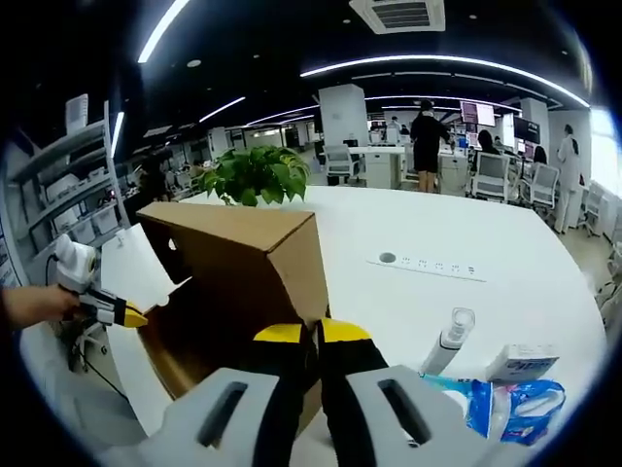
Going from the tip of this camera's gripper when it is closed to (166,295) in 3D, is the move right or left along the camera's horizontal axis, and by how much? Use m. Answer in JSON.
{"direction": "left", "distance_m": 0.391}

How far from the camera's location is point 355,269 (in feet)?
1.469

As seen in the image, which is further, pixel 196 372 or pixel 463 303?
pixel 463 303

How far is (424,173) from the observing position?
2.329 m

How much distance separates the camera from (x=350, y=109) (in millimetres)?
4761

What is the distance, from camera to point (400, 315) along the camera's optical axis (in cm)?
30.6

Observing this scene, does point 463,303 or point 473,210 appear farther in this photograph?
point 473,210

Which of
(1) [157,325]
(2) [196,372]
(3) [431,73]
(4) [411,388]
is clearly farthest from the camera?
(3) [431,73]

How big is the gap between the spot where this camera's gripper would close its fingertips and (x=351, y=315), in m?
0.231

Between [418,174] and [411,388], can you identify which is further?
[418,174]

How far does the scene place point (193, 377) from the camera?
0.221 meters

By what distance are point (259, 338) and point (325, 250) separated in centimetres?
45.1

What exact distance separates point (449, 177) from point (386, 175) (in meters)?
0.980

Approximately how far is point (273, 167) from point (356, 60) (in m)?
3.961

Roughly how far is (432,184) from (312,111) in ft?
14.390

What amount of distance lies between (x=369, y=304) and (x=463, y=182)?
2.820m

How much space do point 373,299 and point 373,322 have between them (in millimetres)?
57

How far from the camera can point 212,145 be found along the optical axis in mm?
5509

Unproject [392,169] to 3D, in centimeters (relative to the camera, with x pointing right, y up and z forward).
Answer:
(123.0, 91.9, 288.2)

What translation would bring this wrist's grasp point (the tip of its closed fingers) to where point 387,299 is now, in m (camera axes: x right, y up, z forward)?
(0.129, -0.074, 0.221)

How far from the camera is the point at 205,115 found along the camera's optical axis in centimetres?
473.8

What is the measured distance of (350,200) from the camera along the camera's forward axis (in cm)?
86.8

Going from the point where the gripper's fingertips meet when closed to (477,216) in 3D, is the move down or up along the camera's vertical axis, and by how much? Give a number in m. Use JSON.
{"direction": "up", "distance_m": 0.104}

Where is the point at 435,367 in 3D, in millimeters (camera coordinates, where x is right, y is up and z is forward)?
(152, -169, 174)

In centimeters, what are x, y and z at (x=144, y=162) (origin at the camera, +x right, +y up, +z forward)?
(-470.2, 187.0, 407.9)

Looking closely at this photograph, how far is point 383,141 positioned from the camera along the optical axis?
4.916 m

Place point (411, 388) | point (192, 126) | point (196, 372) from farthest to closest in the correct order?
point (192, 126)
point (196, 372)
point (411, 388)
